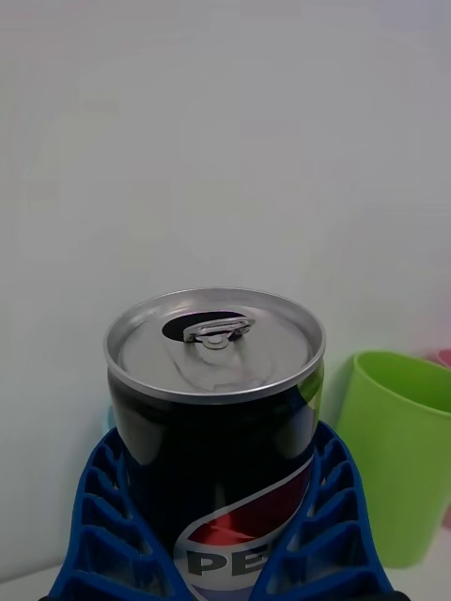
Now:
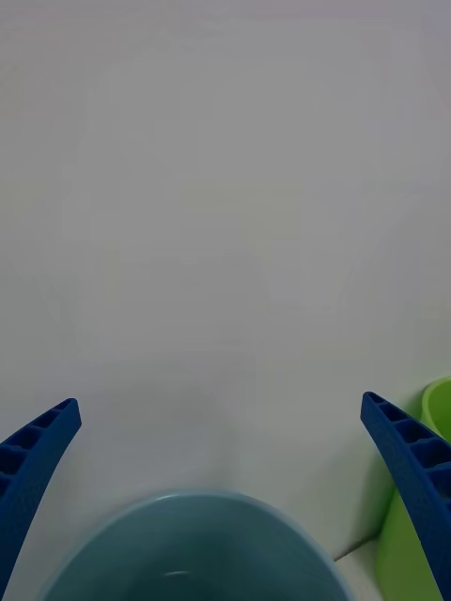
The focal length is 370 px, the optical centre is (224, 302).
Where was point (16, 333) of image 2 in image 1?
[128, 243]
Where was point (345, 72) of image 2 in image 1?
[310, 139]
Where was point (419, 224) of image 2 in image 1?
[352, 232]
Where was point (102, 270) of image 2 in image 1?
[177, 218]
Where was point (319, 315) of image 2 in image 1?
[289, 276]
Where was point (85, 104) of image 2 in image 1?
[186, 134]
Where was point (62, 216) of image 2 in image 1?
[164, 185]
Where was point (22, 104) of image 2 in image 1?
[160, 130]
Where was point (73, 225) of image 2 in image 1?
[168, 191]
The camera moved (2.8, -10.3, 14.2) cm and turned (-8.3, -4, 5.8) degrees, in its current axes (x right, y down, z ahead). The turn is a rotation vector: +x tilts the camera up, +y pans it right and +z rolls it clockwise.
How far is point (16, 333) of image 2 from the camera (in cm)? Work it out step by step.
Match in image 1: (128, 243)
Lens distortion: small
Corrected for the turn = (128, 243) rotated by (8.3, 4, -5.8) degrees = (144, 197)
Shift in y = 197 - 333 = -136 px
Pixels from centre = 197 - 302 = -105 px
Depth = (focal length × move down - pixels from centre × move ahead) / shift = (370 × (-10.3) - (-105) × 14.2) / (-136) = (-3811 - (-1491)) / (-136) = -2320 / (-136) = 17.1 cm
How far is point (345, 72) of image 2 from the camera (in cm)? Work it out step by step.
Match in image 1: (310, 139)
Lens distortion: small
Corrected for the turn = (310, 139) rotated by (8.3, 4, -5.8) degrees = (324, 56)
Shift in x = 324 - 345 = -21 px
Pixels from centre = 324 - 224 = 100 px
Depth = (focal length × move right - pixels from centre × move ahead) / shift = (370 × 2.8 - 100 × 14.2) / (-21) = (1036 - 1420) / (-21) = -384 / (-21) = 18.3 cm
